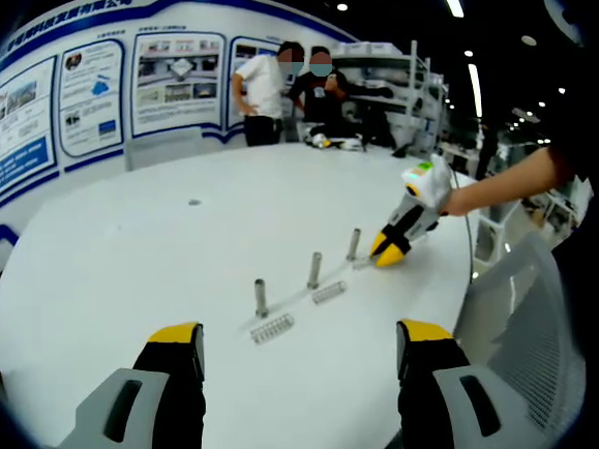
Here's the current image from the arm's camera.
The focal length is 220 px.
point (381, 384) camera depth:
18.0 cm
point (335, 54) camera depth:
225.3 cm
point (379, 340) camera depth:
23.3 cm
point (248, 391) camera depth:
17.0 cm
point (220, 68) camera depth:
174.7 cm
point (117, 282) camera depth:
25.7 cm
